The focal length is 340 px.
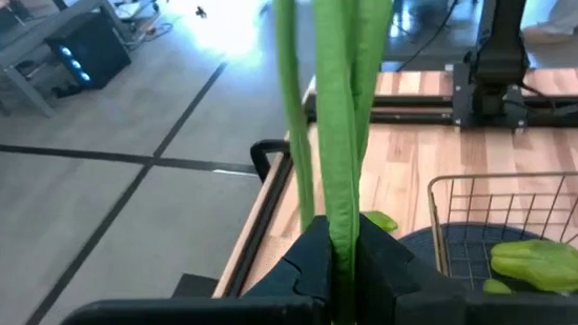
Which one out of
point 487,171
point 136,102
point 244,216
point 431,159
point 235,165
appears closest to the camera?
point 487,171

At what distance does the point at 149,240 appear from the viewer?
1.768 meters

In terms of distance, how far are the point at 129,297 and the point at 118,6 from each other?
12.792 ft

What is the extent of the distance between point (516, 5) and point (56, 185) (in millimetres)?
2628

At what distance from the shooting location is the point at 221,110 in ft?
8.061

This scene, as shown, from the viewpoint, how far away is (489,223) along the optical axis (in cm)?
50.5

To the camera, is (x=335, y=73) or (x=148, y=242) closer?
(x=335, y=73)

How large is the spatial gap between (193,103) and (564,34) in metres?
2.573

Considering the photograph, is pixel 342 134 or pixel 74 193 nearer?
pixel 342 134

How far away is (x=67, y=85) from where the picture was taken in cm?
324.7

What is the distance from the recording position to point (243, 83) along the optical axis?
104.90 inches

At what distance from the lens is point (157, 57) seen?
337.0 centimetres

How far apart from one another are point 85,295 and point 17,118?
2.331 metres

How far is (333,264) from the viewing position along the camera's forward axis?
0.277 feet

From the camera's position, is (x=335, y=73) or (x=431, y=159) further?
(x=431, y=159)

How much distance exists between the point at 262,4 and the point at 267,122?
6.788 feet

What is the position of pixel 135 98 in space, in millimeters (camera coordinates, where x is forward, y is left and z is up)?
(2895, 1279, 533)

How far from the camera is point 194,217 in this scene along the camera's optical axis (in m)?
1.804

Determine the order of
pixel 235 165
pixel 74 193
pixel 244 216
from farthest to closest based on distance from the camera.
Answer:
pixel 74 193, pixel 235 165, pixel 244 216

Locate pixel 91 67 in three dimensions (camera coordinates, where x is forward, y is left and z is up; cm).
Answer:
(310.0, 174.7, 83.9)

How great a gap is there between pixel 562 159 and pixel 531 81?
0.224m

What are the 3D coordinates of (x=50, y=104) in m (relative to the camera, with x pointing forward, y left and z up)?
(3.179, 2.163, 0.524)

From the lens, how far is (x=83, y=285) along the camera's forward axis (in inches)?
65.95
